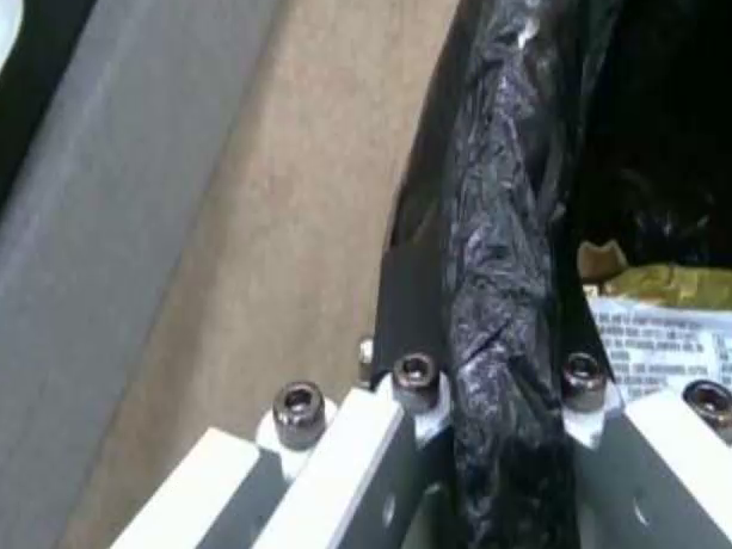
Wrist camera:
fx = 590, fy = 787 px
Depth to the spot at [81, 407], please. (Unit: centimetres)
approx. 48.1 centimetres
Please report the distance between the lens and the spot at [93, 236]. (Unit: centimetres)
approx. 44.5 centimetres
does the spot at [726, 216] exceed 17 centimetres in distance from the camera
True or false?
true
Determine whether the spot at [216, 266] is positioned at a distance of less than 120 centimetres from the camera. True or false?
true
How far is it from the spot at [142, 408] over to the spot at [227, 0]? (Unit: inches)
approx. 11.4 inches
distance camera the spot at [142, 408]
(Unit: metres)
approx. 0.529 metres
